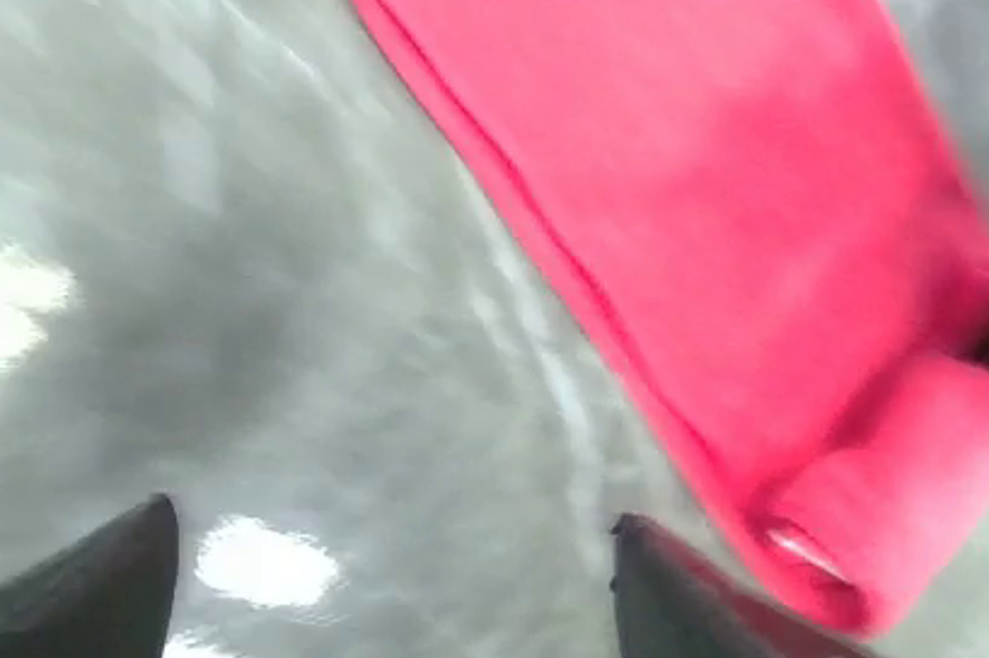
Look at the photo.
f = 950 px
1. how far is the hand from the crimson-red towel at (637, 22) at the finger tips
approx 8.4 in
